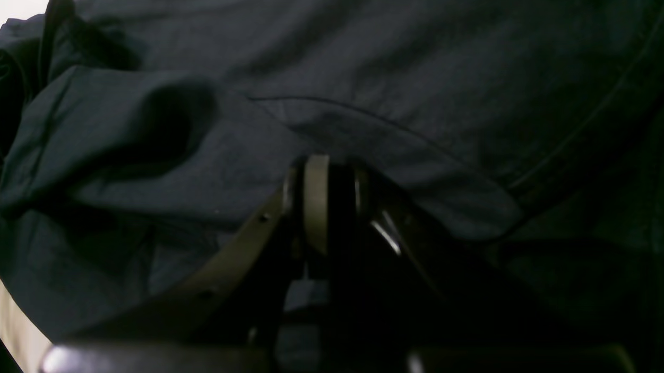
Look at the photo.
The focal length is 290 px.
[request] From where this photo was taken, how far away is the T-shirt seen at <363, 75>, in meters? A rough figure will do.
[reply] It's about 0.11m away.
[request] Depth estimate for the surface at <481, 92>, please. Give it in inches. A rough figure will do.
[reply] Around 4in.
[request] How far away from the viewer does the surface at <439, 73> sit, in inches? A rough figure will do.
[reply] Estimated at 4in.
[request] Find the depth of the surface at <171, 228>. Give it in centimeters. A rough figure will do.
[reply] Its depth is about 14cm.
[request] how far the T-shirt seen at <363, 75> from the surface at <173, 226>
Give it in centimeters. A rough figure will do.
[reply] Best guess: 11cm.
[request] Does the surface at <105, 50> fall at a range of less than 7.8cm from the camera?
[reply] No.
